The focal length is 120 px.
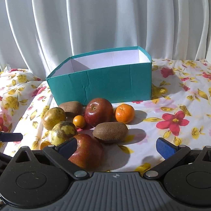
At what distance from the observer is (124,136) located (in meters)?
0.215

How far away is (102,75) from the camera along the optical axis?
0.929ft

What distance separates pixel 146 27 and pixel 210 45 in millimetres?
393

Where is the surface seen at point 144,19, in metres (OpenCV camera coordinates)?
(0.164, -0.387, 0.417)

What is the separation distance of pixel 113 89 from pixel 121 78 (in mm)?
39

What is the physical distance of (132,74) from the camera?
27.6cm

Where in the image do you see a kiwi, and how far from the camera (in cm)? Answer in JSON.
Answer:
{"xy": [110, 132], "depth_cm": 21.3}

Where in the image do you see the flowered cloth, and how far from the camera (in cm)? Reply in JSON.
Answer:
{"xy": [195, 105], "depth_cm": 26.7}

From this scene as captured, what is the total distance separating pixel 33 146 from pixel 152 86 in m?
0.392

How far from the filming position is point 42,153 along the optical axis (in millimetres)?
80

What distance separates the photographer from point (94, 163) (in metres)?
0.177

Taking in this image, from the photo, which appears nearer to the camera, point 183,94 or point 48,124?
point 48,124

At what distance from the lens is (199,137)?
0.644ft

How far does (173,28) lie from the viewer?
417 mm

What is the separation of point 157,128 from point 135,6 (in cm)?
49.3

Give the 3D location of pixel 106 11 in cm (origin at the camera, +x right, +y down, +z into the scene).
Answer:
(-0.6, -40.3, 40.6)

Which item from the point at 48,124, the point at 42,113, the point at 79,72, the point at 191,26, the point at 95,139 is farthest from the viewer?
the point at 191,26

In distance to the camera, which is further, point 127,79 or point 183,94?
point 183,94

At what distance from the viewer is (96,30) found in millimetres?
461
